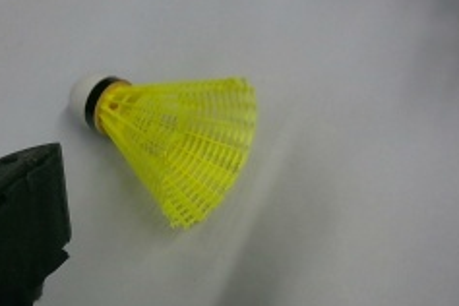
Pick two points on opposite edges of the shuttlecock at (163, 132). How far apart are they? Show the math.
Real size ≈ 5.2 cm
Edges: (163, 84), (163, 212)
Size in the image = 212 - 84 = 128 px
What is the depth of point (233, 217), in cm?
19.1
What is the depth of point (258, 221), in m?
0.191
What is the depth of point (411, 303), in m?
0.181
